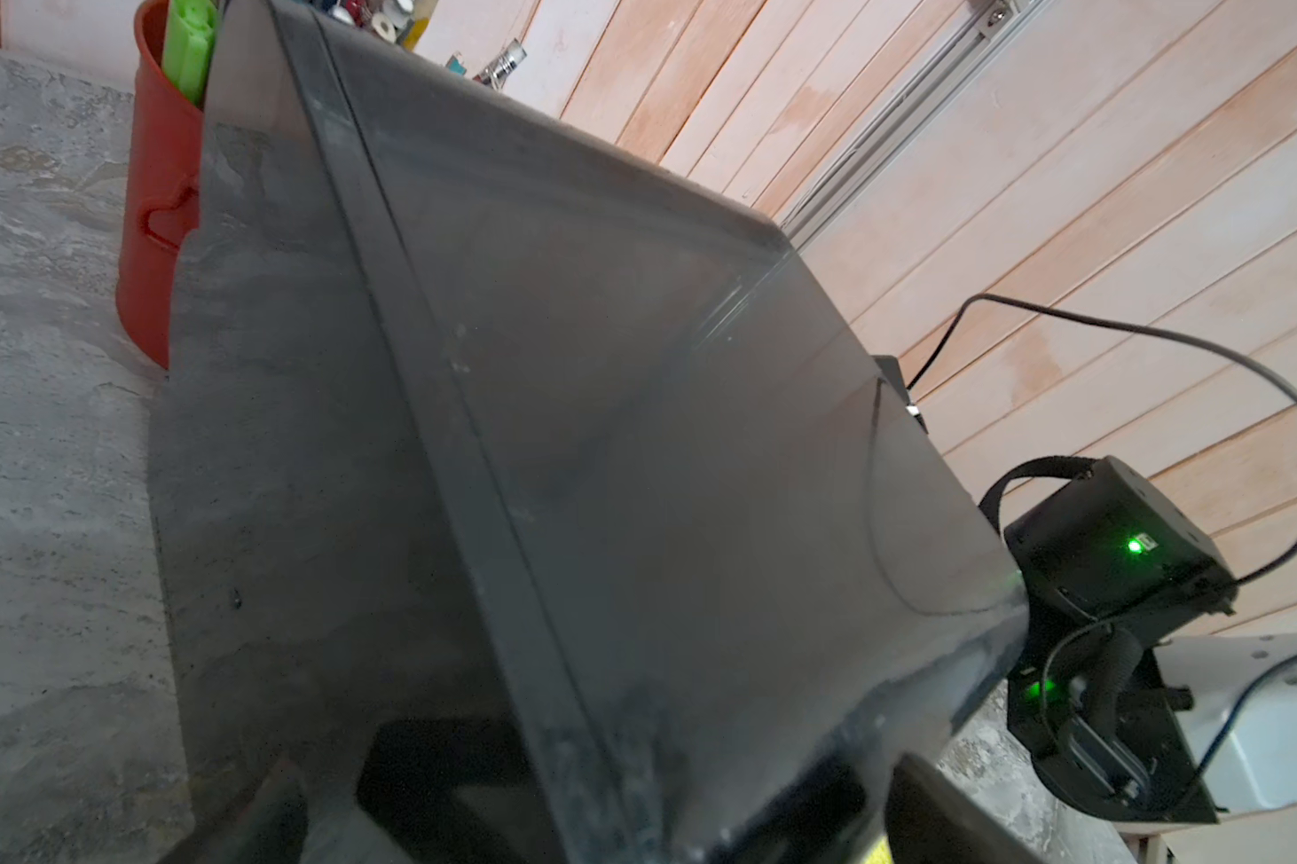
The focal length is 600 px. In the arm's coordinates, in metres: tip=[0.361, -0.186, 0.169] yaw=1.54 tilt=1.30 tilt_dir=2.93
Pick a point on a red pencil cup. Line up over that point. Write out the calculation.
Red pencil cup: pixel (160, 210)
Spot straight below the gripper: (592, 784)
Error right in the picture ≈ -0.130 m
Error up in the picture ≈ 0.168 m
Picture right, in the arm's axes = (cos(yaw), sin(yaw)) = (cos(1.54), sin(1.54)) = (0.031, 1.000)
Picture up, in the arm's axes = (-sin(yaw), cos(yaw)) = (-1.000, 0.031)
Move = error right × picture right + error up × picture up = -0.130 × (0.031, 1.000) + 0.168 × (-1.000, 0.031) = (-0.172, -0.125) m
New position = tip + move = (0.361, -0.186) + (-0.172, -0.125) = (0.189, -0.311) m
Distance to move = √((-0.172)² + (-0.125)²) = 0.213 m
Already lined up (within 0.02 m)? 0.213 ≥ 0.02, so no
